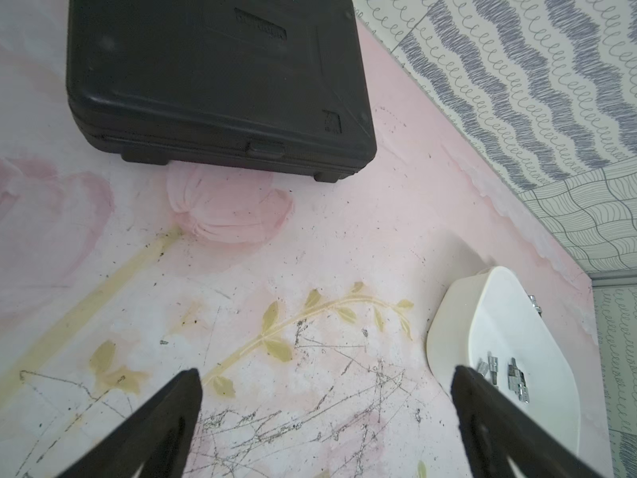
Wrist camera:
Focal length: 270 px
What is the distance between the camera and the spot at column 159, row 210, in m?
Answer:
0.212m
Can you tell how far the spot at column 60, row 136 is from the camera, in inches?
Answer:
7.4in
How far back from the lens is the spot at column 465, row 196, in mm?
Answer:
447mm
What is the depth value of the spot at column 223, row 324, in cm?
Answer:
21.8cm
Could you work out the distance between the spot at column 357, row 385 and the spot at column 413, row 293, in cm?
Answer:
12.8cm
